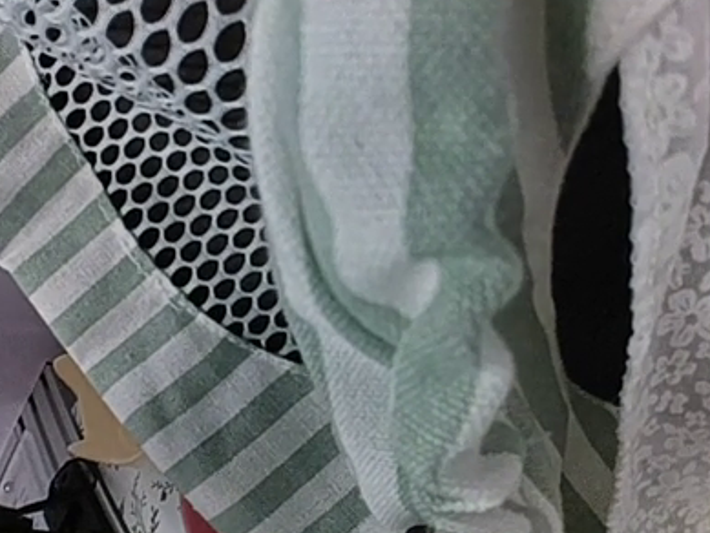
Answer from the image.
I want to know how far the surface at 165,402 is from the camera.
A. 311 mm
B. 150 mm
B

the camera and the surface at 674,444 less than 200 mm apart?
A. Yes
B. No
A

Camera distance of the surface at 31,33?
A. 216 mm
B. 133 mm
B

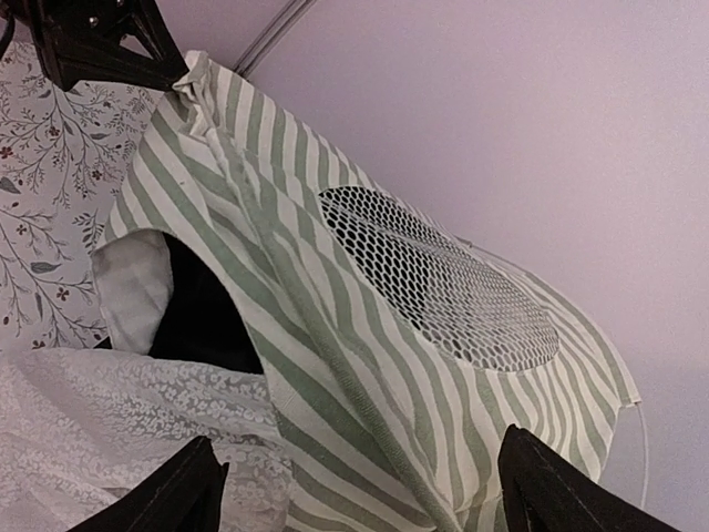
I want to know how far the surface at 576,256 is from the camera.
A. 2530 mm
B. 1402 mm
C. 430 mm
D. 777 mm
C

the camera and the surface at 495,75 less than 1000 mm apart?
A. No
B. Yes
B

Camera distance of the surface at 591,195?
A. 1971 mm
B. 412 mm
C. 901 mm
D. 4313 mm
B

